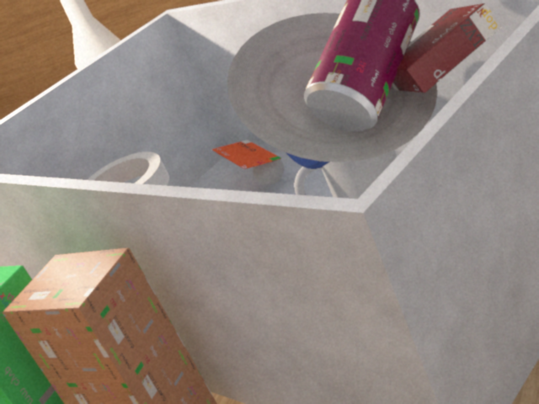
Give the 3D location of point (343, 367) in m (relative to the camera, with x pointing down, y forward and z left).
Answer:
(0.114, 0.558, -0.051)

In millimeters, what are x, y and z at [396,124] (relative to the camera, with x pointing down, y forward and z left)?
(-68, 709, -111)

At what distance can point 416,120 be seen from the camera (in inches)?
27.82

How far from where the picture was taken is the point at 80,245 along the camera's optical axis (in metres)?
0.710

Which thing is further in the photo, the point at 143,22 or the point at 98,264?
the point at 143,22

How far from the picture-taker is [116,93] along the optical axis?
1025mm

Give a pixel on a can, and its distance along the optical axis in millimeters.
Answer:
(360, 62), 663 millimeters

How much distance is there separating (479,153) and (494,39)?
0.300 m

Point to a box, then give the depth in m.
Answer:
(444, 46), 0.670 m

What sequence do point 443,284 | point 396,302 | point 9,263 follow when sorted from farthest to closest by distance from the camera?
1. point 9,263
2. point 443,284
3. point 396,302

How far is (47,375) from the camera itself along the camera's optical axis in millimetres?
614

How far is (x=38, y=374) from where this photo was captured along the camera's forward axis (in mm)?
639

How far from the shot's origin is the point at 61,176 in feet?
3.199

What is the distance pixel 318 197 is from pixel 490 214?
0.137 m

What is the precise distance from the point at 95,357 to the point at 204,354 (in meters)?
0.133

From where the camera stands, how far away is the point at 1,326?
0.614 meters

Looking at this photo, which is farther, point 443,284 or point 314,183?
point 314,183

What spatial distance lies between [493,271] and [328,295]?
0.122 meters

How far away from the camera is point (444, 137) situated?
19.66 inches
